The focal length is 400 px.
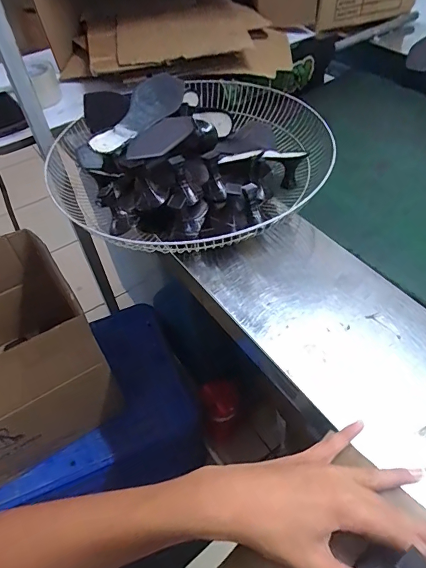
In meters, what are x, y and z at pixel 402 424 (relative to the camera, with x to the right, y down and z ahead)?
(0.191, 0.142, 0.408)

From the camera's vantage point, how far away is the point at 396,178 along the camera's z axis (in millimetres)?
752

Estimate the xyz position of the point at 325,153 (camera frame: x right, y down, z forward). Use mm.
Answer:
(168, -194, 602)

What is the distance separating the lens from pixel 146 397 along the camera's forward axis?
3.219 ft

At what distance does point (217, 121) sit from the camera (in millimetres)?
701

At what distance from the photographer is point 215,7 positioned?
0.92 meters

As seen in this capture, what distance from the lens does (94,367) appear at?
77.1cm

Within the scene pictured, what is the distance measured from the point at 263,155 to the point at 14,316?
2.302ft

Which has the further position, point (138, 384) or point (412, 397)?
point (138, 384)

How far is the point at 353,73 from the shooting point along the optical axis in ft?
3.25

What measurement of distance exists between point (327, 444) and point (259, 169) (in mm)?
394

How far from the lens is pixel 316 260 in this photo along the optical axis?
558mm

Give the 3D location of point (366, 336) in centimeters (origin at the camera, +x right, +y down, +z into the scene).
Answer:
(18.1, 6.1, 47.5)

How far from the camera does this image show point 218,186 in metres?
0.54

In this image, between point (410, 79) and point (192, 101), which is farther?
point (410, 79)

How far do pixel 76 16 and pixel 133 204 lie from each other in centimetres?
72.5

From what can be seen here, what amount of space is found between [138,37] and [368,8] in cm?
59.7

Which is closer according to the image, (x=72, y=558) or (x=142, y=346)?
(x=72, y=558)

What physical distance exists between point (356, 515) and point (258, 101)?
67.1 centimetres

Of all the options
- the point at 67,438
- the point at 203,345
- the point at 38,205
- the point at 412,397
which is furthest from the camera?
the point at 38,205

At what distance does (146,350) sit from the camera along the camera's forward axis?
1.04 metres

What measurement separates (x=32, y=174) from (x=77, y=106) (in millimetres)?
195

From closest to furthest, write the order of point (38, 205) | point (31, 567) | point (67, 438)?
point (31, 567), point (67, 438), point (38, 205)
